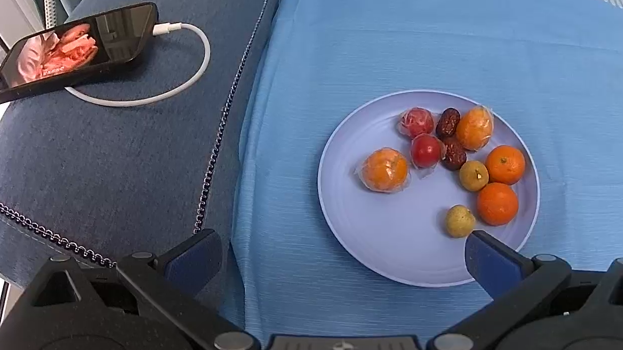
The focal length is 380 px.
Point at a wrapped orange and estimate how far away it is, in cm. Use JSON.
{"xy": [383, 169], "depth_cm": 30.5}
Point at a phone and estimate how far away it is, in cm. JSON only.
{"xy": [75, 50], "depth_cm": 22.7}
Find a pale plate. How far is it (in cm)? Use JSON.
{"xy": [396, 254], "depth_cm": 29.4}
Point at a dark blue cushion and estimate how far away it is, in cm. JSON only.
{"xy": [155, 133], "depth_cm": 24.2}
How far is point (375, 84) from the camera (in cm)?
41.0
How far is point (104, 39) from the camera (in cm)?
23.2
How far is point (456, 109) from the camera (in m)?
0.355
